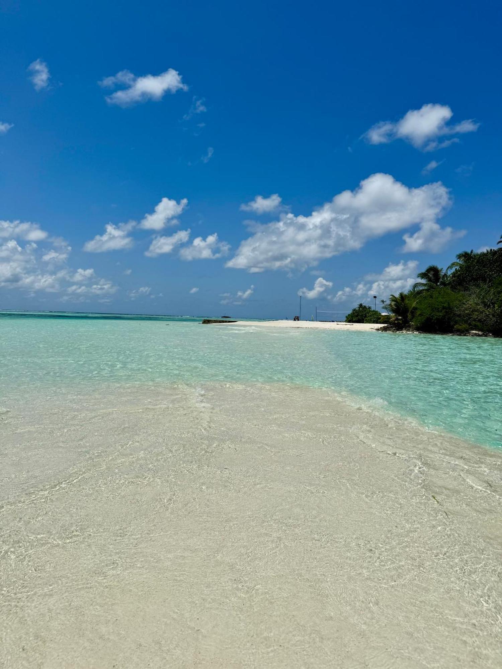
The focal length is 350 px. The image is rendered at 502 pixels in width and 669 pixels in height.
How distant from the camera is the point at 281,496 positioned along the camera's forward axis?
300 centimetres

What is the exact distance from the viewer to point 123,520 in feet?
8.47

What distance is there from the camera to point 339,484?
3234mm

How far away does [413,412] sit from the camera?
19.0 feet

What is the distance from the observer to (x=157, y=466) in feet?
11.6

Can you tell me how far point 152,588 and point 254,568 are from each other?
22.8 inches

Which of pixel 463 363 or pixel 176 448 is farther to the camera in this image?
pixel 463 363

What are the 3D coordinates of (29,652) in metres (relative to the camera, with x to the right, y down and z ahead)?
(-0.98, 1.40, 1.55)

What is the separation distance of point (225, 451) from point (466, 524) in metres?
2.32

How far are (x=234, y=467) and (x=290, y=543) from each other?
4.24 ft

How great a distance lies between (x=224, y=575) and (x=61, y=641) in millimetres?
833

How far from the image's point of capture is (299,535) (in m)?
2.45

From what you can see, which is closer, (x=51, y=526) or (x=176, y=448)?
(x=51, y=526)

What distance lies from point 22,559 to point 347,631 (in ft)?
6.26

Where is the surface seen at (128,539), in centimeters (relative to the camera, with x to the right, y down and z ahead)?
(-82, 137, 236)

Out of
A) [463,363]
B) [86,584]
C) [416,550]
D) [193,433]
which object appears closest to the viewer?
[86,584]

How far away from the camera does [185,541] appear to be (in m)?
2.34

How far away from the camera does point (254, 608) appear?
1813mm

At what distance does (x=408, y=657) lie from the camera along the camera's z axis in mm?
1563

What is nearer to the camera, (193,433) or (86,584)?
(86,584)

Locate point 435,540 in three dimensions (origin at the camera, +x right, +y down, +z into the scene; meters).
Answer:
(1.27, 1.42, 2.42)

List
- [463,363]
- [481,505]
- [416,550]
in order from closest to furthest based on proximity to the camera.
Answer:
[416,550] < [481,505] < [463,363]

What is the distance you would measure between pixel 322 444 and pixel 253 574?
2.39m
